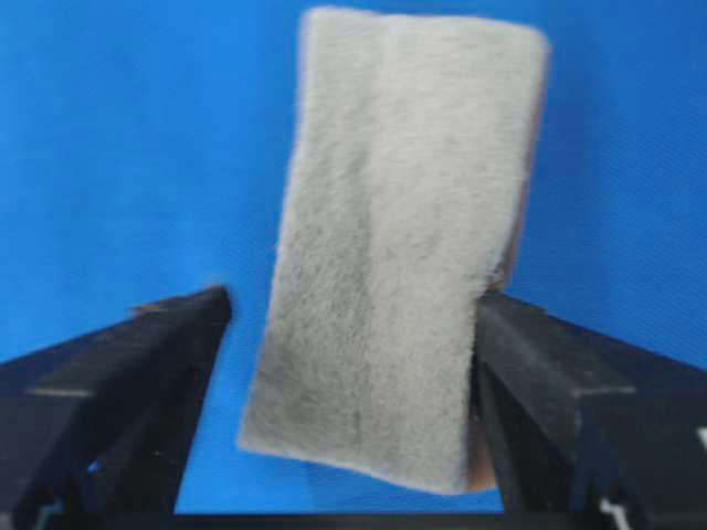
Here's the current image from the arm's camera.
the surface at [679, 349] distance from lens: 184 mm
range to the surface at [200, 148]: 194 mm
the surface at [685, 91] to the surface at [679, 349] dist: 69 mm
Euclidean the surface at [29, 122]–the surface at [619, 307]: 166 mm
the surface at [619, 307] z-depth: 186 mm
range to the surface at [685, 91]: 192 mm
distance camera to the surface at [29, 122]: 197 mm
